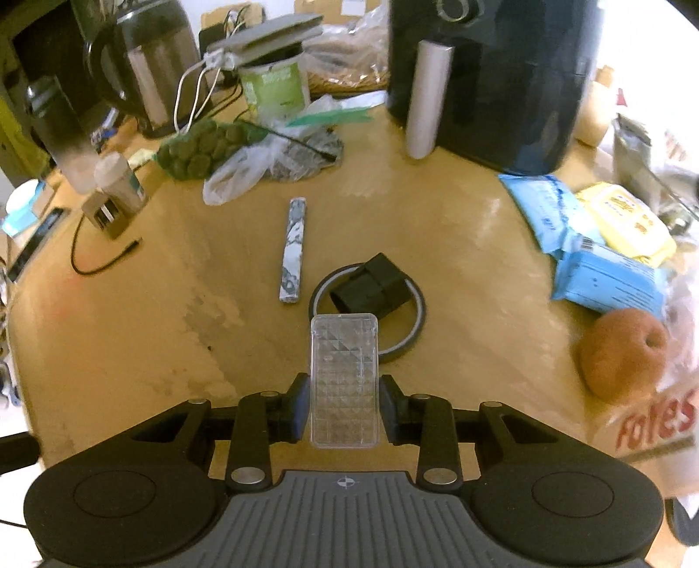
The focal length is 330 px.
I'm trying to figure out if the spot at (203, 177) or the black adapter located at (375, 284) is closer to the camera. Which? black adapter located at (375, 284)
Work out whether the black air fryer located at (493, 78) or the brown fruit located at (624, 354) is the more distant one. black air fryer
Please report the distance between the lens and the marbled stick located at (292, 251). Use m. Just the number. 0.284
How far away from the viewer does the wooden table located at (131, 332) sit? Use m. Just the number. 0.265
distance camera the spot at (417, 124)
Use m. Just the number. 0.285
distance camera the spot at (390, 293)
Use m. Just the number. 0.228
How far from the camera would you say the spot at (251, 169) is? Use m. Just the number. 0.339
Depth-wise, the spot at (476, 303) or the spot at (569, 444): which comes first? spot at (569, 444)
